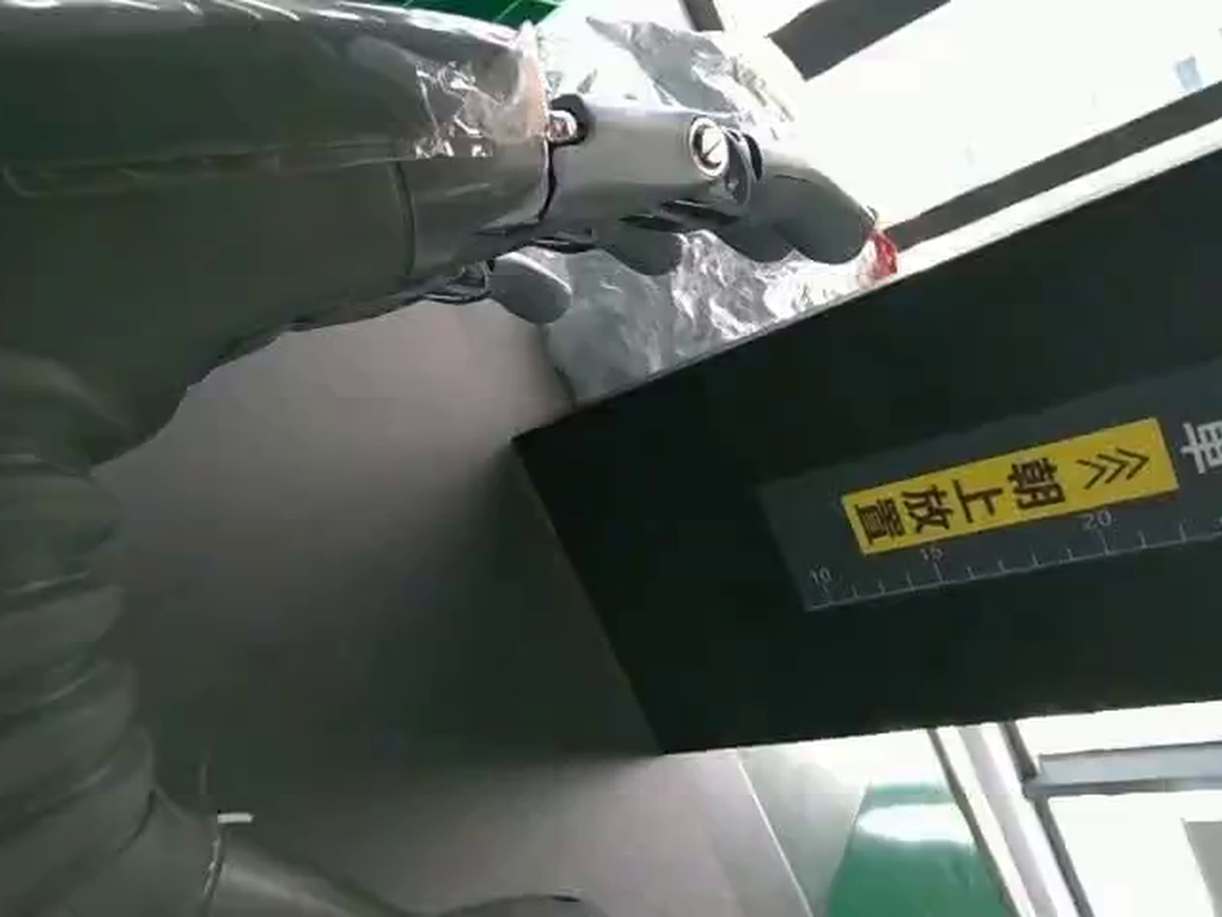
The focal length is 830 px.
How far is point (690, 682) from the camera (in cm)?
30.1
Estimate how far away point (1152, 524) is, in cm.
21.1
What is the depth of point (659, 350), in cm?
35.1
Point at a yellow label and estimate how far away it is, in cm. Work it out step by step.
Pixel: (1085, 472)
Edge pixels: (854, 531), (1167, 453)
Apparent size = √((1167 − 854)² + (531 − 453)²) = 323 px
Physical size ≈ 8.4 cm
Distance from the camera = focal length × physical size / apparent size = 830 × 8.4 / 323 = 21.6 cm
